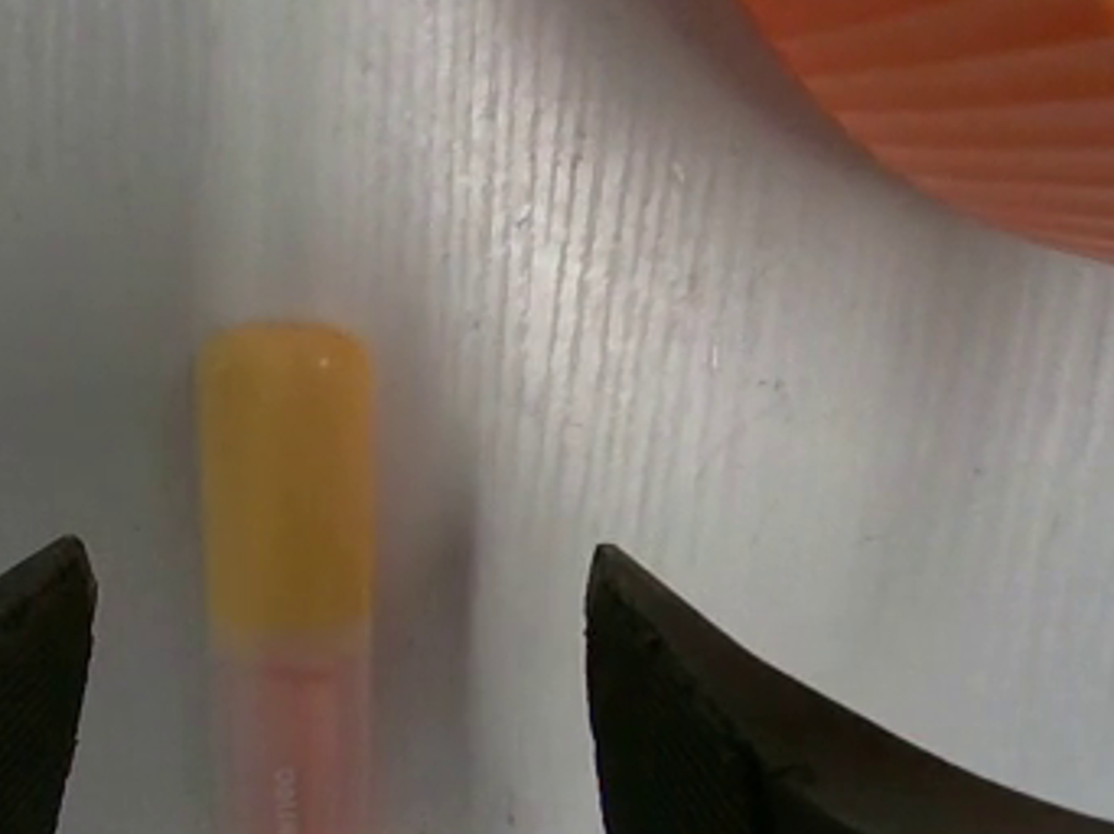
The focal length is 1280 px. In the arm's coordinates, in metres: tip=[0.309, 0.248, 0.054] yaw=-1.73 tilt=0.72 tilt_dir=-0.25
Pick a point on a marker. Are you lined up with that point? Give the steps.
Marker: at (288, 711)
Where the gripper would land if it went straight down: (327, 520)
Offset right in the image: about -0.006 m
Offset up in the image: about -0.027 m
Image right, in the arm's axes = (cos(yaw), sin(yaw)) = (cos(-1.73), sin(-1.73)) = (-0.159, -0.987)
Image up, in the arm's axes = (-sin(yaw), cos(yaw)) = (0.987, -0.159)
Move = offset right * image right + offset up * image up = -0.006 * (-0.159, -0.987) + (-0.027) * (0.987, -0.159) = (-0.026, 0.010) m
Target = tip + move = (0.309, 0.248) + (-0.026, 0.010) = (0.283, 0.258) m
Length of the move = sqrt((-0.026)^2 + 0.010^2) = 0.028 m
Lined up (within 0.02 m)? 0.028 >= 0.02, so no
